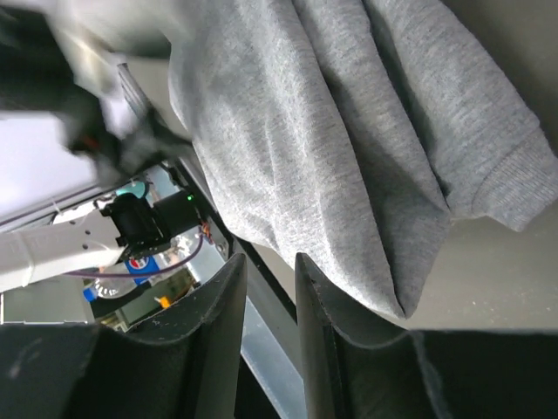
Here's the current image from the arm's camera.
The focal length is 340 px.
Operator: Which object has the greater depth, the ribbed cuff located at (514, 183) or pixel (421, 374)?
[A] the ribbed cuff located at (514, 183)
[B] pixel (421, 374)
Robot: A
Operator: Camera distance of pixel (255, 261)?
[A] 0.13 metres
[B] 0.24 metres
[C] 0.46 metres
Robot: C
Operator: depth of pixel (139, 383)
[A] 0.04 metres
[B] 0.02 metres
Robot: A
